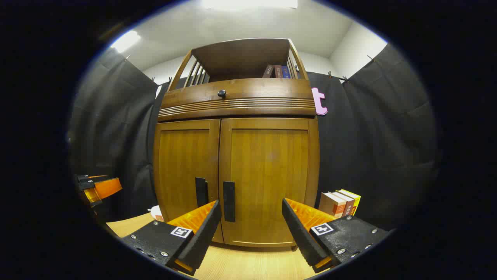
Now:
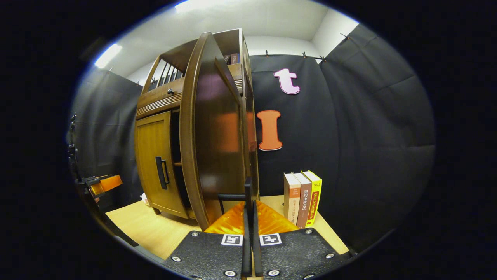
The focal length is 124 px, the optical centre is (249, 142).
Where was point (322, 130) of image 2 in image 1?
[345, 150]
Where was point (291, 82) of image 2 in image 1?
[320, 103]
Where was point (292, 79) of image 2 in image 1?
[321, 99]
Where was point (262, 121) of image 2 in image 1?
hidden
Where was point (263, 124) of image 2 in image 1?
hidden
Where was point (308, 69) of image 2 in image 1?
[334, 89]
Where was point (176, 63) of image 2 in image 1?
[205, 63]
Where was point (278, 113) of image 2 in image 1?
hidden
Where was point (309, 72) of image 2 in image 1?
[335, 93]
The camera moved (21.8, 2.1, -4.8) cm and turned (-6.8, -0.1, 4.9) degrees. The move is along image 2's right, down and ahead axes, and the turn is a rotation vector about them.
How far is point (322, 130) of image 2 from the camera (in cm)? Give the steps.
In image 1: (345, 150)
Lens distortion: too large to triangulate
Depth by eye: about 82.7 cm
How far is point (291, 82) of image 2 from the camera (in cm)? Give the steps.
In image 1: (320, 103)
Lens distortion: too large to triangulate
Depth by eye: about 87.1 cm
